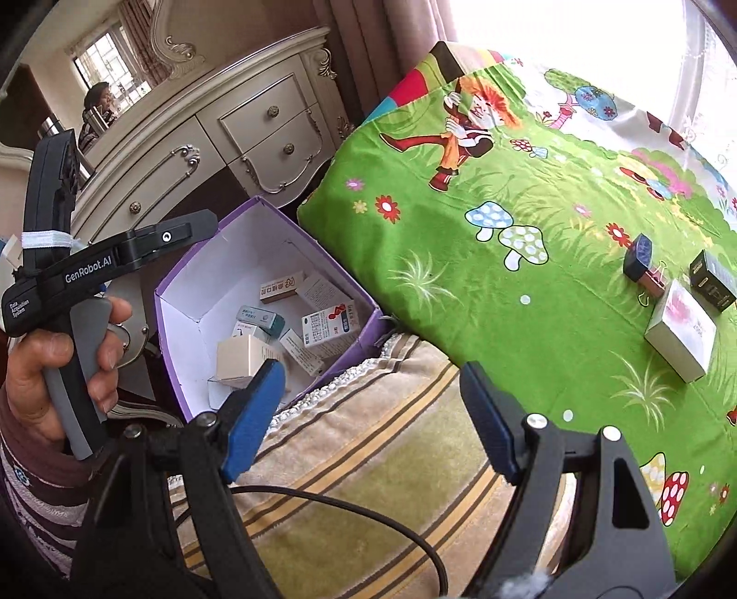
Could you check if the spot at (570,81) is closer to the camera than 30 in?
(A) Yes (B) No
A
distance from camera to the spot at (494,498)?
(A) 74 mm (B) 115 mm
B
